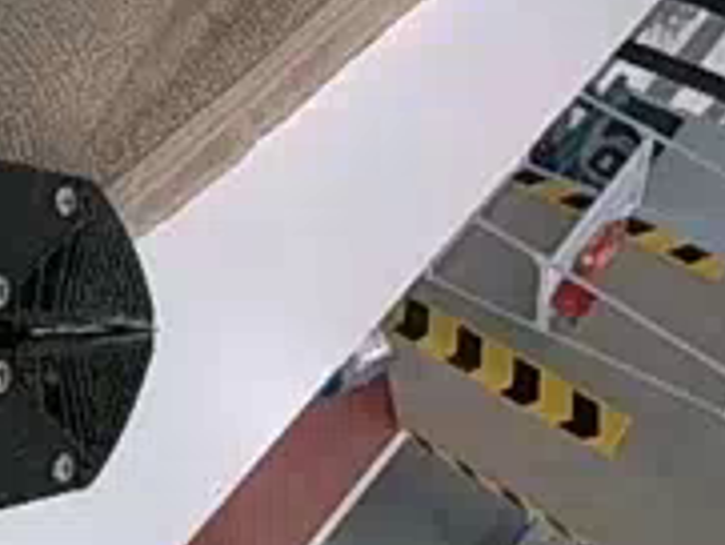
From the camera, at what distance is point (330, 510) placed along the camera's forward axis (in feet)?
10.251

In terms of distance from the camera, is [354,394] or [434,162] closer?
[434,162]

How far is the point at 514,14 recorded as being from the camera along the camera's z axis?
2.092 feet

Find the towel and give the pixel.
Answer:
(162,14)

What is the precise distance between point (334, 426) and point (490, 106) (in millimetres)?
2243

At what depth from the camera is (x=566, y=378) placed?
2.317 m

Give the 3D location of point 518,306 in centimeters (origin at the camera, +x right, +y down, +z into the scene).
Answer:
(45.2, 9.9, 247.6)

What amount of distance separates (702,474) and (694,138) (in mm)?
1222

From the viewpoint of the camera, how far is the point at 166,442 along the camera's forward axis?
0.518 meters

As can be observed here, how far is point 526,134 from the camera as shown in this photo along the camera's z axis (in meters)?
0.744

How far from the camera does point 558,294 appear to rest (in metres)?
2.261

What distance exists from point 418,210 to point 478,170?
7.9 cm

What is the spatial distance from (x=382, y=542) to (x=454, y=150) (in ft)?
11.064

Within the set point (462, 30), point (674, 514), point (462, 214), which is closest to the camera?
point (462, 30)

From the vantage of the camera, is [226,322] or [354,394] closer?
[226,322]

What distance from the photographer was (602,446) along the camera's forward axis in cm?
224.0

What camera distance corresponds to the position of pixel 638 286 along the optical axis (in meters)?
2.481

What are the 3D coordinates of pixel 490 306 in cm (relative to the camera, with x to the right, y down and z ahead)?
(36.6, 9.8, 244.8)
